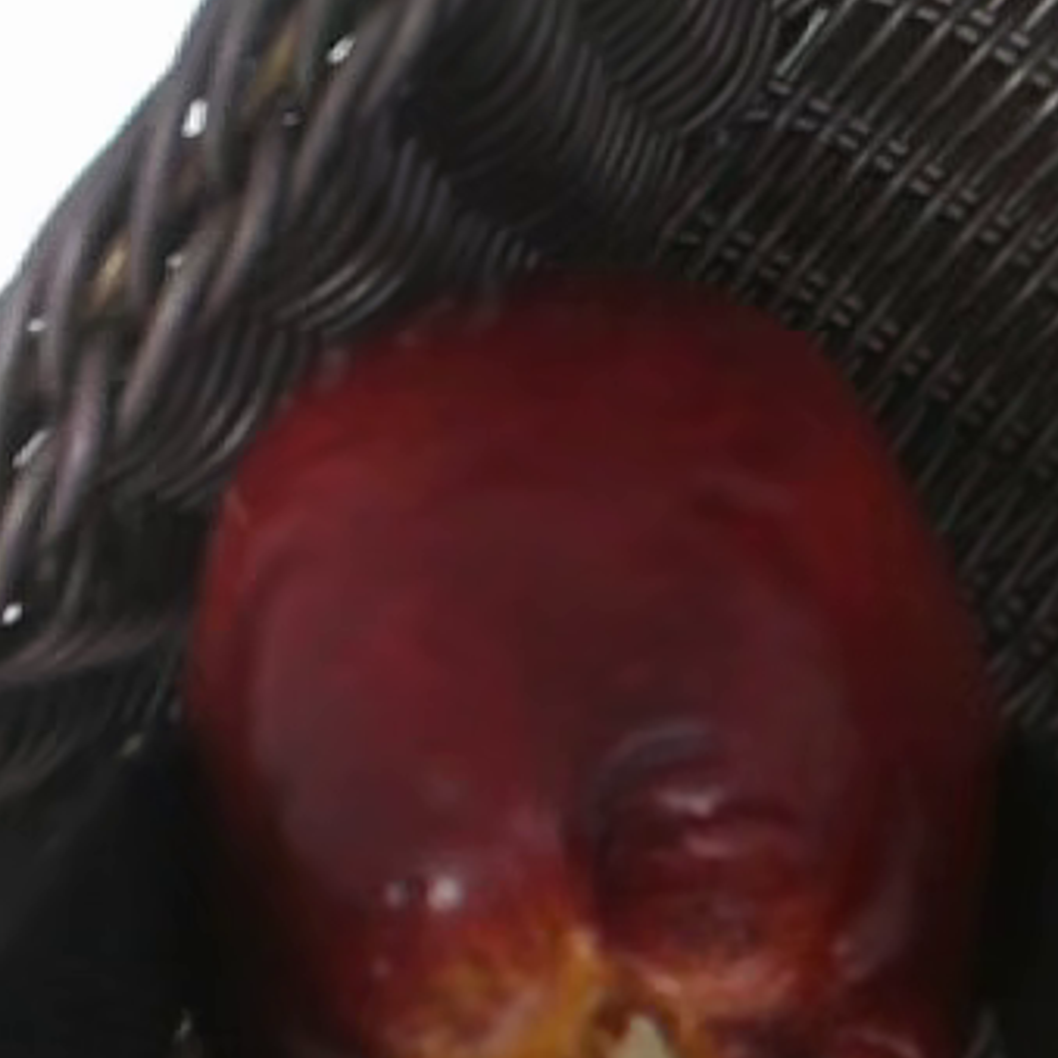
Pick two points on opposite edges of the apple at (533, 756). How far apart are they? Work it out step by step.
Real span ≈ 5.6 cm
Opposite edges: (198, 756), (994, 756)
Span in pixels = 994 − 198 = 796 px
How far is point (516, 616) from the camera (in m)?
0.098
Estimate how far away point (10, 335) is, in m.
0.119
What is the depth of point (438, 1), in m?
0.116
